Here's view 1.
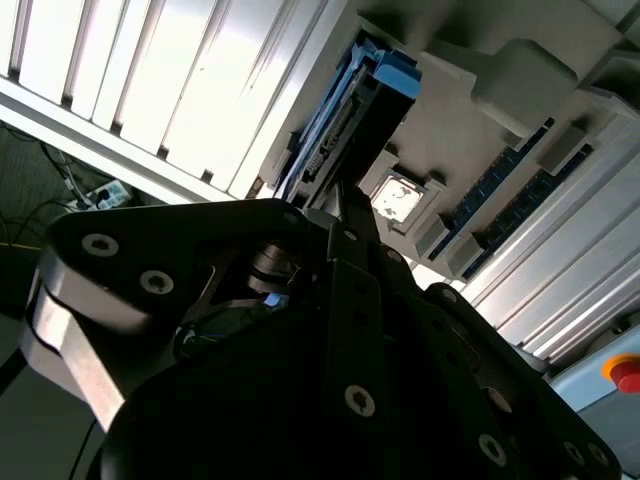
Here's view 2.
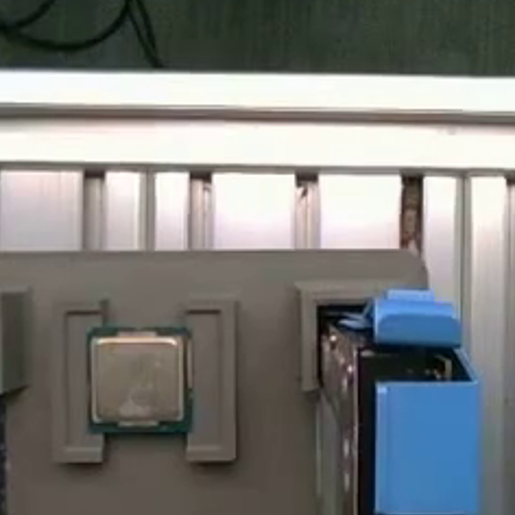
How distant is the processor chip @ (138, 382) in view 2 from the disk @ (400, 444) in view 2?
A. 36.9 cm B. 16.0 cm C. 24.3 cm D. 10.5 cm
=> B. 16.0 cm
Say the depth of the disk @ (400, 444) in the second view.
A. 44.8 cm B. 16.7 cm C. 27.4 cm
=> B. 16.7 cm
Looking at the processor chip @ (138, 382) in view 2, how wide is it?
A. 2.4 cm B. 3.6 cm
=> B. 3.6 cm
